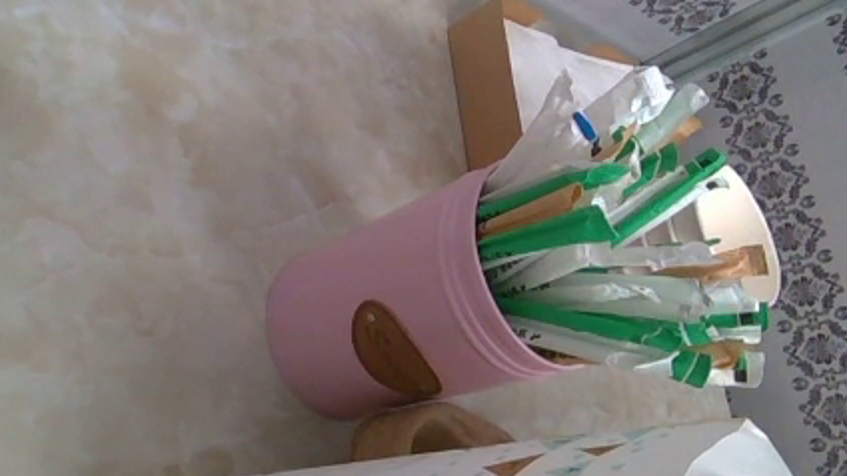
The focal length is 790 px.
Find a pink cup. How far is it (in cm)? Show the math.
Location: (384, 319)
Opposite edges: (364, 226), (433, 397)
Size in the image = sqrt((433 - 364)^2 + (397 - 226)^2) = 184 px
Real size ≈ 9.2 cm
Depth = focal length * real size / size in the image = 790 * 9.2 / 184 = 39.5 cm
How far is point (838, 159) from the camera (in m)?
0.795
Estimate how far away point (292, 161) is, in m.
0.499
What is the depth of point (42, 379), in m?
0.356
